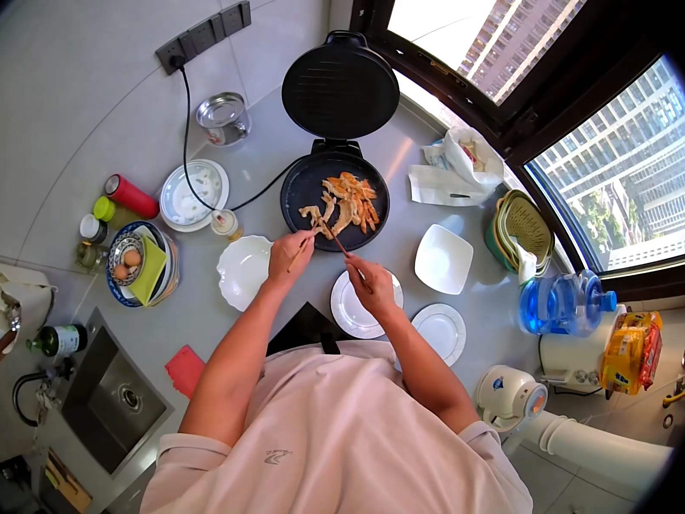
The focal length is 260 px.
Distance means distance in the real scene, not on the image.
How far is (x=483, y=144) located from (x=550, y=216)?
0.975ft

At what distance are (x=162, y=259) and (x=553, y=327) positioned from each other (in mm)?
1150

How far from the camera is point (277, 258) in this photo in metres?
0.504

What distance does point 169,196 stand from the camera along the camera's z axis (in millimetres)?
616

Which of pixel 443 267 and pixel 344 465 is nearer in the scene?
pixel 344 465

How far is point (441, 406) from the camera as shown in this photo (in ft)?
1.269

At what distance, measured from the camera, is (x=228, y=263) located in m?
0.612

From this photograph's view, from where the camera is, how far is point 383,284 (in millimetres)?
513

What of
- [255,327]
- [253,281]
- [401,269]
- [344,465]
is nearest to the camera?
[344,465]

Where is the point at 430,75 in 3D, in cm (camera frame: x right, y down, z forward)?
(29.6, -57.6, 66.0)

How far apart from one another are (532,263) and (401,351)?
45.0cm

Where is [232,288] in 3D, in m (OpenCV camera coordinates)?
(-0.265, 0.075, 0.594)

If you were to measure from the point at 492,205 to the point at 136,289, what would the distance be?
1.092 m

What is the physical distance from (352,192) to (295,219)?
166 mm

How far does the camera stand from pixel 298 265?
1.674 feet

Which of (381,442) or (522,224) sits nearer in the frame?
(381,442)

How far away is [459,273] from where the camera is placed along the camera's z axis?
0.661 m

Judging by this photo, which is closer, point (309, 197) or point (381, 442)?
point (381, 442)

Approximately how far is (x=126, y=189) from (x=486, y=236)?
3.366 ft

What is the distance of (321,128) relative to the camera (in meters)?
0.631

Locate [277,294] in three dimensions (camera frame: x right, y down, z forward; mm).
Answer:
(-118, 70, 472)

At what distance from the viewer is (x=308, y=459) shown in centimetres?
21.1

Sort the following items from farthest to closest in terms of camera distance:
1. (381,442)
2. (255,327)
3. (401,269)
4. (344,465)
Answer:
(401,269) → (255,327) → (381,442) → (344,465)
